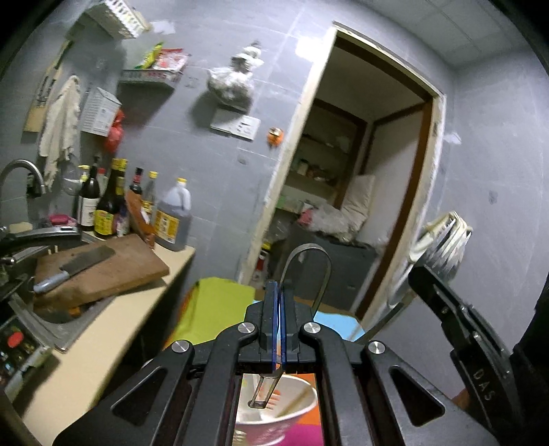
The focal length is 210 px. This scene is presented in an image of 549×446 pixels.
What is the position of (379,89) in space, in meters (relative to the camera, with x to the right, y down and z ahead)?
(0.962, -1.322, 1.446)

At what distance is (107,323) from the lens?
27.5cm

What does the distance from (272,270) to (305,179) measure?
0.966 meters

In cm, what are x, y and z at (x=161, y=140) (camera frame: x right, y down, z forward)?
(-44.7, -35.4, 67.9)

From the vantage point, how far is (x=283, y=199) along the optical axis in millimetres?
2014

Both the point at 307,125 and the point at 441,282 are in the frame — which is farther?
the point at 307,125

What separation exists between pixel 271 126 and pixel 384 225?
3.508 feet

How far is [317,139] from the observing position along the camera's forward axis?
1.962m

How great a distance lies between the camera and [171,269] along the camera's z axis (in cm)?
57.3

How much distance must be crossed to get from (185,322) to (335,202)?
193.1 cm

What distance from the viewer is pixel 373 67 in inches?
45.76

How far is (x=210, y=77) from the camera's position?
0.560 m

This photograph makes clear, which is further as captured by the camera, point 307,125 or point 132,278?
point 307,125

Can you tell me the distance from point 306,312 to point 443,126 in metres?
1.287

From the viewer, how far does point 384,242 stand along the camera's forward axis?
1231 millimetres

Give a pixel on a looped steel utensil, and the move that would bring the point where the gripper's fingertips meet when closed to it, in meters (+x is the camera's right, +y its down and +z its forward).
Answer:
(309, 264), offset (0.203, 0.165, 1.125)

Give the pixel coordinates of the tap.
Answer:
[37,176]

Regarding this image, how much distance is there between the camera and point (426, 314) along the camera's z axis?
753mm

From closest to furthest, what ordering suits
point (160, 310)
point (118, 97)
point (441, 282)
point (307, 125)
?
point (441, 282) < point (118, 97) < point (160, 310) < point (307, 125)

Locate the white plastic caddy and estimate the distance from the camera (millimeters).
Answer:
[275,408], 210 millimeters
